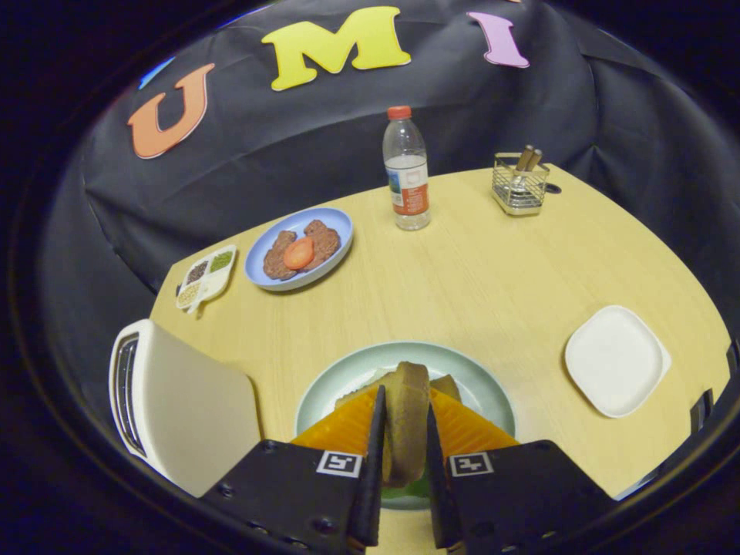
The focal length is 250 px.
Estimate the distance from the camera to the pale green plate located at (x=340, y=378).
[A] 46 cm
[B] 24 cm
[B]
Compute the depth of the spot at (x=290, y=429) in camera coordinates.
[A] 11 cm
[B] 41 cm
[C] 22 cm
[C]
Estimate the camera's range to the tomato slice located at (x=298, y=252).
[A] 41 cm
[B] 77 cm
[A]
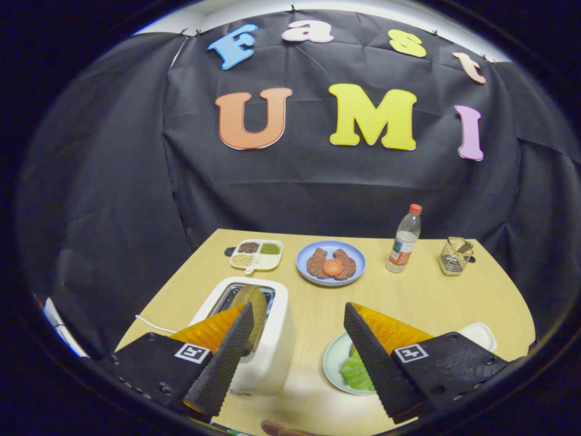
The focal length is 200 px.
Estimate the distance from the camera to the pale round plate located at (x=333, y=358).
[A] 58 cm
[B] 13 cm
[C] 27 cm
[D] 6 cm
[C]
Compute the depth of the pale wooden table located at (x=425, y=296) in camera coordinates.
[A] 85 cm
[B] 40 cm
[B]
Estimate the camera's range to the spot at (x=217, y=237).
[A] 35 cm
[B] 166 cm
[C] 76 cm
[C]
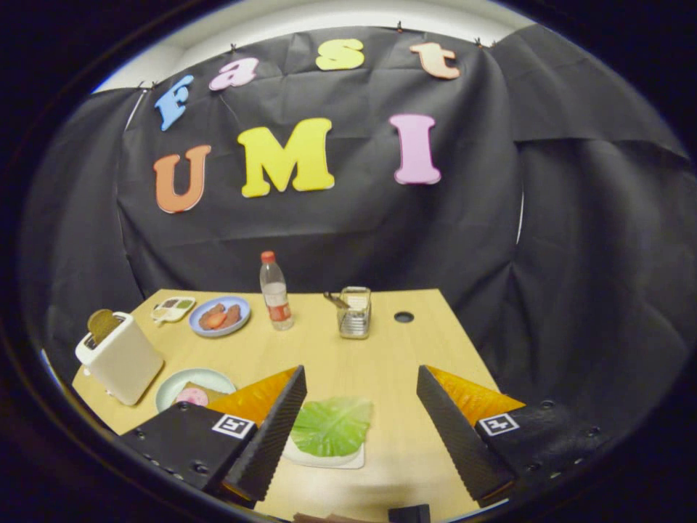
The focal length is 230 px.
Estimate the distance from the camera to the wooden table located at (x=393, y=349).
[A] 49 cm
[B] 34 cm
[A]
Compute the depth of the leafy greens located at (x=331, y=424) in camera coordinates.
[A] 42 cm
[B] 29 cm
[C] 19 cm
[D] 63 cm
[B]
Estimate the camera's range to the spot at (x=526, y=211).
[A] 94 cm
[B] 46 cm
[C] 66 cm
[C]
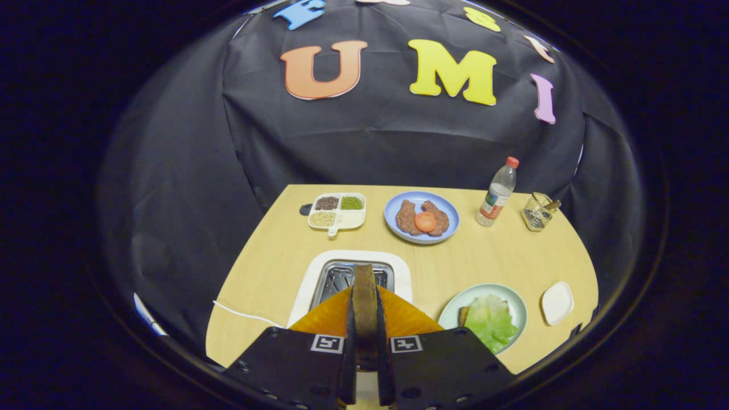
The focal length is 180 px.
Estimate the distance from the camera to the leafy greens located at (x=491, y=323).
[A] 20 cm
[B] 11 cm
[A]
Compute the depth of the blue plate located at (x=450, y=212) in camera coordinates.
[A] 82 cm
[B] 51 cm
[B]
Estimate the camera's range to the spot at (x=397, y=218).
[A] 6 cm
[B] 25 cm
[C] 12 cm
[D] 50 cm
[D]
